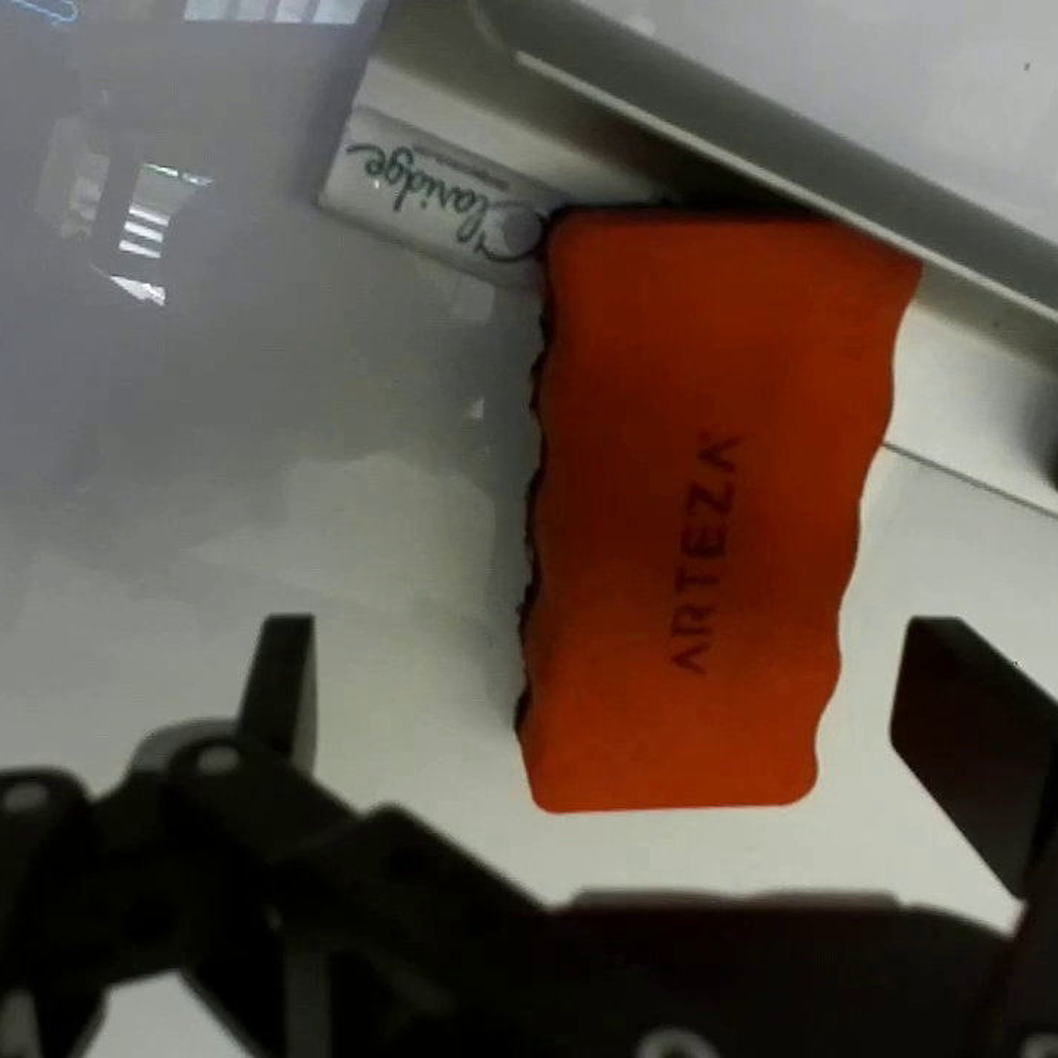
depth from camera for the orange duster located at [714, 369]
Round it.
0.17 m.
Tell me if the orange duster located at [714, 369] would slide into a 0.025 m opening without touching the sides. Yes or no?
No.
